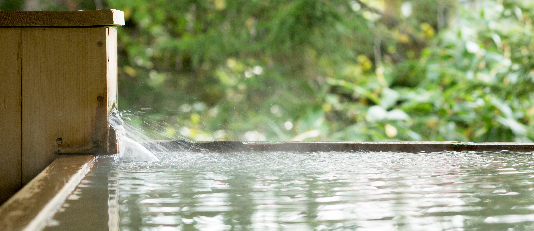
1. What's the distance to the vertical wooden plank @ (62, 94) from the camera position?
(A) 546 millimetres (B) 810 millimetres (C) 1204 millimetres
(C) 1204 millimetres
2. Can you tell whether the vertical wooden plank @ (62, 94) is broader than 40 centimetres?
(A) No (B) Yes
(A) No
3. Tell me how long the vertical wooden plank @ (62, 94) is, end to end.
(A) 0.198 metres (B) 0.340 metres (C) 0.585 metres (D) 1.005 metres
(B) 0.340 metres
